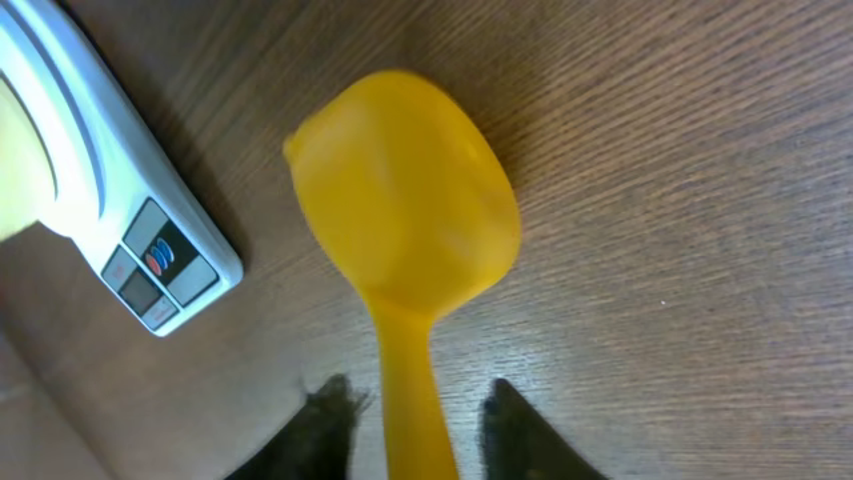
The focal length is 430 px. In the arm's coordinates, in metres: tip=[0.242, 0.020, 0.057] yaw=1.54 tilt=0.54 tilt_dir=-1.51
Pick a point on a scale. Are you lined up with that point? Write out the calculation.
Scale: pixel (131, 218)
Where the gripper would land: (526, 264)
Offset right in the picture ≈ -0.220 m
Offset up in the picture ≈ -0.028 m (measured parallel to the ground, though from here the point appears above the landing spot)
Picture right, in the arm's axes = (cos(yaw), sin(yaw)) = (cos(1.54), sin(1.54)) = (0.031, 1.000)
Picture up, in the arm's axes = (-sin(yaw), cos(yaw)) = (-1.000, 0.031)
Move = offset right · picture right + offset up · picture up = -0.220 · (0.031, 1.000) + (-0.028) · (-1.000, 0.031) = (0.021, -0.221) m
New position = tip + move = (0.242, 0.020) + (0.021, -0.221) = (0.263, -0.201) m
Distance to move = √(0.021² + (-0.221)²) = 0.222 m
Lined up (within 0.02 m)? 0.222 ≥ 0.02, so no
